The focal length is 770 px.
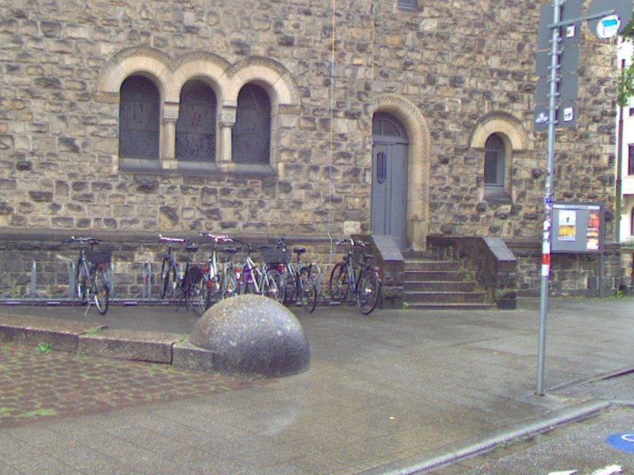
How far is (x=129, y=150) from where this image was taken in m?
13.0

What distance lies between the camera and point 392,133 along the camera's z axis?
16.1 metres

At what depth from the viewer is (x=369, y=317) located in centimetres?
1209

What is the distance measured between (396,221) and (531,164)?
130 inches

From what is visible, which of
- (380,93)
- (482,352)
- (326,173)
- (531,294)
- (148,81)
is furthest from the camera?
(531,294)

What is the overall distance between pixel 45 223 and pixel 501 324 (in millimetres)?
7218

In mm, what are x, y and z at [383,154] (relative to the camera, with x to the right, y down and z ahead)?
(1303, -1645, 16084)

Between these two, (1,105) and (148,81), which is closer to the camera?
(1,105)

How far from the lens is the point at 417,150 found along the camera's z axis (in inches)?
636

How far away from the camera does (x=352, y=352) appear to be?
889 centimetres

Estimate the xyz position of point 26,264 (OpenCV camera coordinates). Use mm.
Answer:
(-4642, 415, 11824)

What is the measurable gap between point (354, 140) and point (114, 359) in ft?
25.5

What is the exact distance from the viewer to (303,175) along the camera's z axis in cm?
1390

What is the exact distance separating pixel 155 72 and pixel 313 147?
3.10 m

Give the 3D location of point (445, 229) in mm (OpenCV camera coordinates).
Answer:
(2571, -160, 16286)

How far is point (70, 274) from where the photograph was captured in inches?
465

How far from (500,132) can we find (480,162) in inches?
38.1

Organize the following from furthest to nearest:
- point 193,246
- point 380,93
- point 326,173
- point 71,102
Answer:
point 380,93, point 326,173, point 71,102, point 193,246

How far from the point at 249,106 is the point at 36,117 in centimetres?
381

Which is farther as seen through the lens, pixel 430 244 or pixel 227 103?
pixel 430 244

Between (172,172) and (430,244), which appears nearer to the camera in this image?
(172,172)

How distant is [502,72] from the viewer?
16.8 metres

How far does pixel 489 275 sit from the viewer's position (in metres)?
14.4
